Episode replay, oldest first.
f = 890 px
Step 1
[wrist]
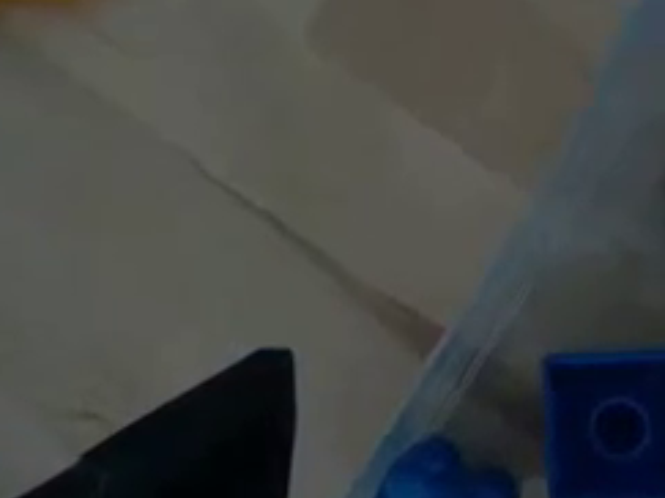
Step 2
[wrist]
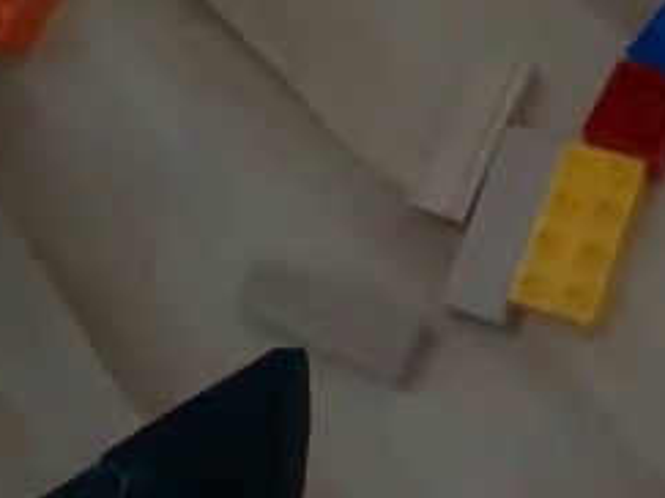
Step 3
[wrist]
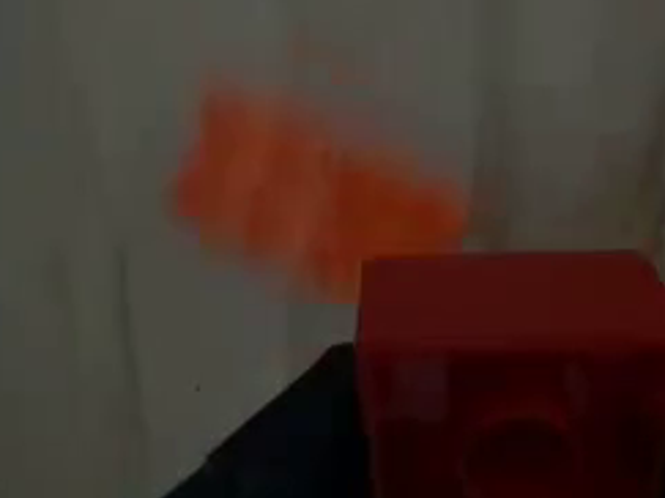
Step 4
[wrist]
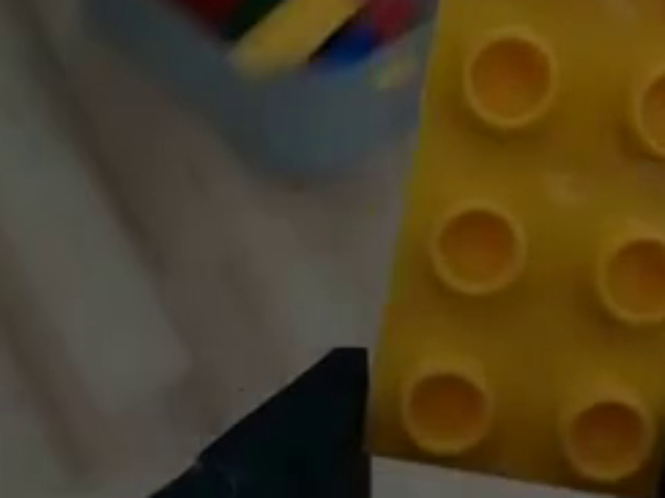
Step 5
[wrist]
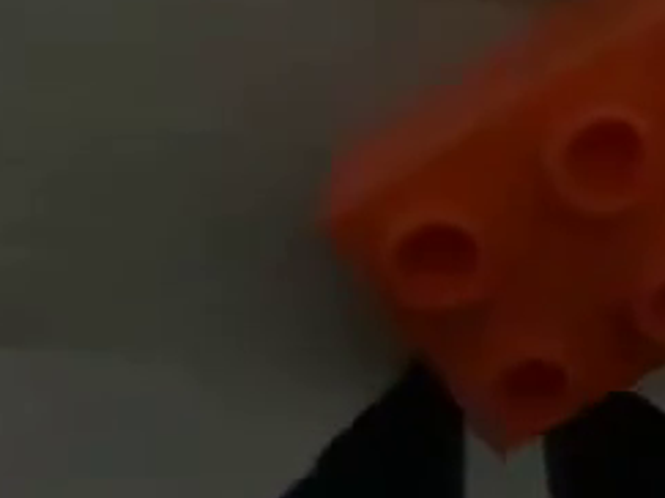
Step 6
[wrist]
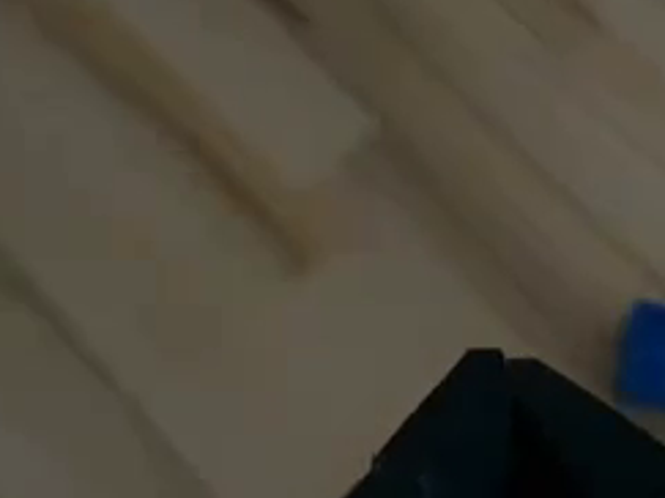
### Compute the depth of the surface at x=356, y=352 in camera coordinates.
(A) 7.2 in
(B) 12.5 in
B

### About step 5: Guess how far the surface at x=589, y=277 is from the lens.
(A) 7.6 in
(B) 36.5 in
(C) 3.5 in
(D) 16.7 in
C

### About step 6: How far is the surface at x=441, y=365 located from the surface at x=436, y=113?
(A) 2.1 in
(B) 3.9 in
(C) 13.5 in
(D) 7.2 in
B

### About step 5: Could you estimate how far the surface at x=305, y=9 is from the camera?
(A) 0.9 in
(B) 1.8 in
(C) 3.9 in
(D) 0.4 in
C

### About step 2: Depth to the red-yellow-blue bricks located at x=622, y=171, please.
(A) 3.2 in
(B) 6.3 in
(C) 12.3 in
C

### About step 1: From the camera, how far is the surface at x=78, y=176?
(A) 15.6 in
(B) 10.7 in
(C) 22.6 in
B

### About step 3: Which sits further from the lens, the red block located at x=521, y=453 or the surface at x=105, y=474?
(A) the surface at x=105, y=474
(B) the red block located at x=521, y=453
A

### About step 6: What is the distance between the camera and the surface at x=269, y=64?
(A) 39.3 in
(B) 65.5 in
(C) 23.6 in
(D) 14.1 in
D

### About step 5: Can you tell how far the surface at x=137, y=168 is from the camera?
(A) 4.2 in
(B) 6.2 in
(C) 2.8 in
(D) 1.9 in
A

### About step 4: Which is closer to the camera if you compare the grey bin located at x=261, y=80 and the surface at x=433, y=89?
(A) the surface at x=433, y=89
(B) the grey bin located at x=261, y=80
A

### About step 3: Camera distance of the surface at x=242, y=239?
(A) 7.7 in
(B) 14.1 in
A

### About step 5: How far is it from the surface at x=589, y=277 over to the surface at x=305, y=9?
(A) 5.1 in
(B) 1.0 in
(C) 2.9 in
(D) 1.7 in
D

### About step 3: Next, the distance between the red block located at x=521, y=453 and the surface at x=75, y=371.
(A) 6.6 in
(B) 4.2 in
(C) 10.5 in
A

